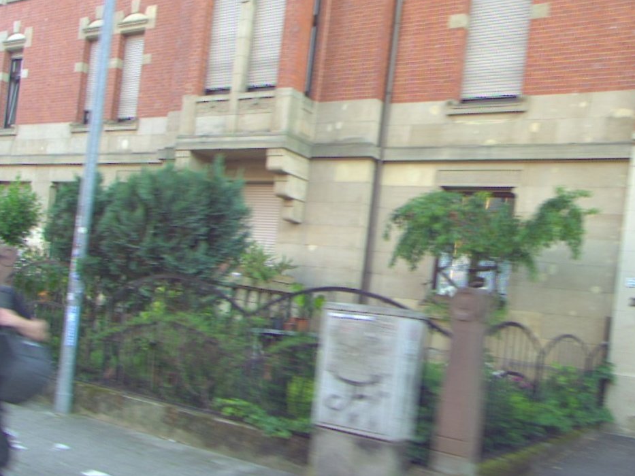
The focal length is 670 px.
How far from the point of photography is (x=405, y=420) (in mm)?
4968

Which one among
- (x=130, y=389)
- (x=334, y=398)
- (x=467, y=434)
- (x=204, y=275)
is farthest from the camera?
(x=130, y=389)

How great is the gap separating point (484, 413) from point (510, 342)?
5.92 m

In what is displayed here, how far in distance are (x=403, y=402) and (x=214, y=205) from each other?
324 centimetres

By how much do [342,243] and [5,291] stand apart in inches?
357

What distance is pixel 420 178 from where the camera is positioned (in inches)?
487

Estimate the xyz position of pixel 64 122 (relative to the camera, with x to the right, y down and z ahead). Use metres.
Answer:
(-6.55, -2.85, 18.67)

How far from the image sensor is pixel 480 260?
404 inches

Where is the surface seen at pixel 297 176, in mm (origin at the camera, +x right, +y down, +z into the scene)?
(-368, -1104, 13104)

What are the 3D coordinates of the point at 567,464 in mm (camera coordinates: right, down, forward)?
(2810, 2429, 7127)

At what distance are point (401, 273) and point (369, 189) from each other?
163cm

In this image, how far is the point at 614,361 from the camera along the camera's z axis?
9.82 metres

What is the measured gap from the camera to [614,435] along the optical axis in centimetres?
950

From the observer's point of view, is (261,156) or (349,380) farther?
(261,156)

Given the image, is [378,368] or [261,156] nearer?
[378,368]

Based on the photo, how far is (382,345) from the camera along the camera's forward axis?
509 centimetres

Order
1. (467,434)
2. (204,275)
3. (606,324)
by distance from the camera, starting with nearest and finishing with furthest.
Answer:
(467,434) → (204,275) → (606,324)

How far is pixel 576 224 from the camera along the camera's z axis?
809 centimetres

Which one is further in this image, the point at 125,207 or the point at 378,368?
the point at 125,207

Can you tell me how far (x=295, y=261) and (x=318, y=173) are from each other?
1705 mm

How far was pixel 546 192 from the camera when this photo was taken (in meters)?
11.0

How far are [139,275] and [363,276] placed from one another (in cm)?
587

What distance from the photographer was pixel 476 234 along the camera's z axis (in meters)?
9.07
